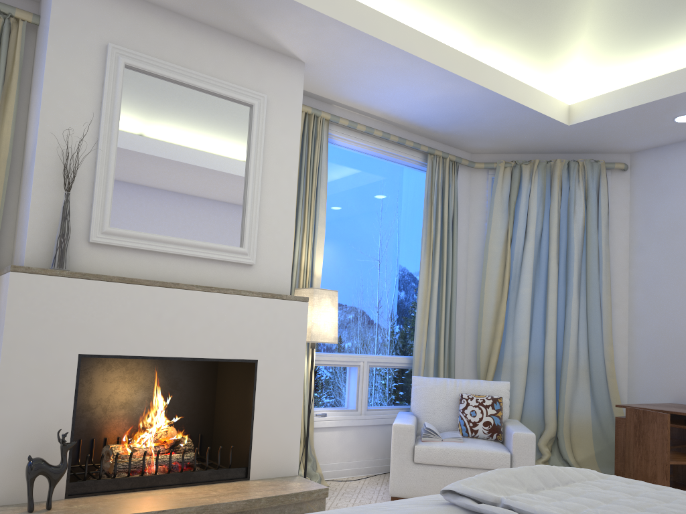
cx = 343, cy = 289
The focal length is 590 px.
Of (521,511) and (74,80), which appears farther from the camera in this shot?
(74,80)

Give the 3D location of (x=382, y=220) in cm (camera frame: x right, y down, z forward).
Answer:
(29, -50, 437)

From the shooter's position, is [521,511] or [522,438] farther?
[522,438]

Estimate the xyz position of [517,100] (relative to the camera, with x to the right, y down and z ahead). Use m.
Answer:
(1.12, -1.22, 3.82)

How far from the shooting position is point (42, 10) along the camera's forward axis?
2.86 metres

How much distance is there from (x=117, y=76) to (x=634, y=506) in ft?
8.79

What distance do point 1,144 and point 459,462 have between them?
9.34ft

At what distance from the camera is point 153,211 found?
113 inches

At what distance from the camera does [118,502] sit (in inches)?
98.3

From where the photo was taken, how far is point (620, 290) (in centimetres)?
456

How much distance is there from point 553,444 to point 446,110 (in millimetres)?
2557

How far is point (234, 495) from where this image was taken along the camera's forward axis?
2.71 meters

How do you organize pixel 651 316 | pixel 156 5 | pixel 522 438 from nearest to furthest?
1. pixel 156 5
2. pixel 522 438
3. pixel 651 316

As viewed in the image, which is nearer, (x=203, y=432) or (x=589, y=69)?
(x=203, y=432)

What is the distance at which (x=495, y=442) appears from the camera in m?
3.59

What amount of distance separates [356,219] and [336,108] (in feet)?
2.55

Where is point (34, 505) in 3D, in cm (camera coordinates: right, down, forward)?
(-124, 87, 238)

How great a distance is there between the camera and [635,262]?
4.53 m

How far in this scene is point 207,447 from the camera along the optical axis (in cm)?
337

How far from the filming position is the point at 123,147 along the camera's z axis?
2794mm

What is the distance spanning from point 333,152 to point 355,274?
863mm

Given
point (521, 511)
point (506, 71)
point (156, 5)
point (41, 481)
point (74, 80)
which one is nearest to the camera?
point (521, 511)

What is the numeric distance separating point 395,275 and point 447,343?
65 cm
